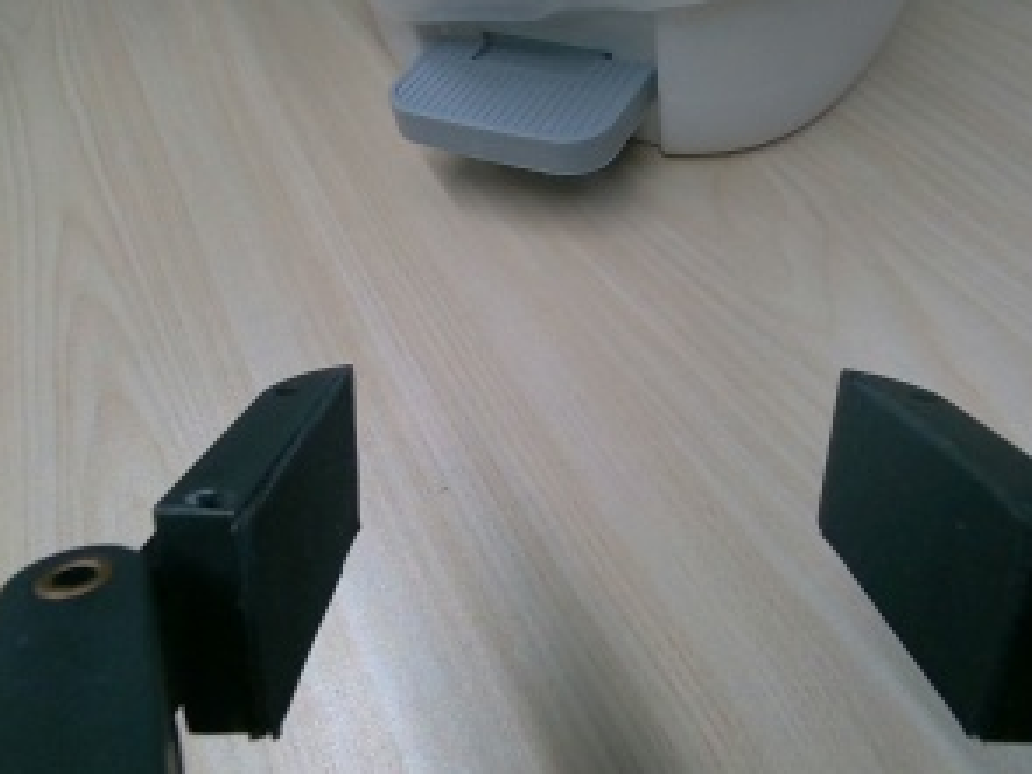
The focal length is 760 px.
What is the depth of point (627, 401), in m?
0.174
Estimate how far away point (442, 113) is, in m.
0.197
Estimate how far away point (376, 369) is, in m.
0.191
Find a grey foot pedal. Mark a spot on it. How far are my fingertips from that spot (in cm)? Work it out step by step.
Where the fingertips would meet: at (576, 404), depth ≈ 11.2 cm
Grey foot pedal: at (529, 106), depth ≈ 19.3 cm
Forward = object depth − fingertip depth = 19.3 − 11.2 = 8.1 cm
Right of the fingertips ≈ -0.5 cm
Down from the fingertips ≈ -7.1 cm
Distance = √(forward² + right² + down²) = √(8.1² + (-0.5)² + (-7.1)²) = 10.8 cm
